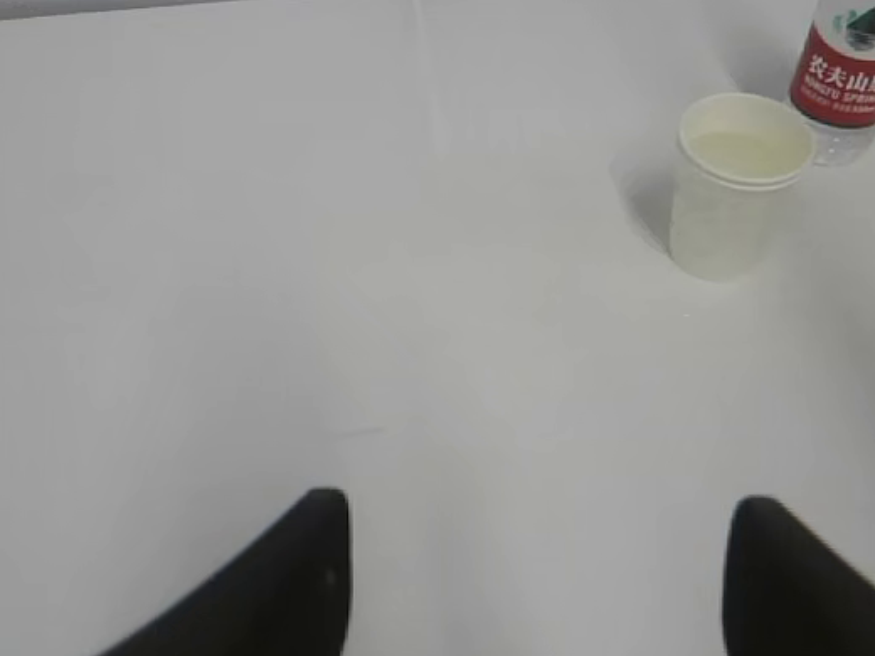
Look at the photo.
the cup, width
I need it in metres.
In reality, the cup is 0.056 m wide.
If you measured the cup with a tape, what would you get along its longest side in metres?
The longest measurement of the cup is around 0.100 m.
